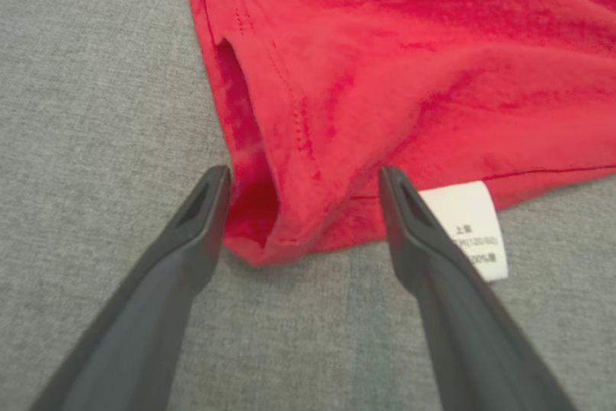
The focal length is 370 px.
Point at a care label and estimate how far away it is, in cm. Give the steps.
Location: (476, 222)
Opposite edges: (449, 185), (507, 267)
Span in pixels = √((507 − 449)² + (267 − 185)²) = 100 px
Actual span ≈ 3.0 cm
Depth = focal length × actual span ÷ span in pixels = 370 × 3.0 ÷ 100 = 11.1 cm
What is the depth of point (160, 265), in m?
0.07
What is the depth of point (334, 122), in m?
0.13
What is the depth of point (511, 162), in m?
0.14
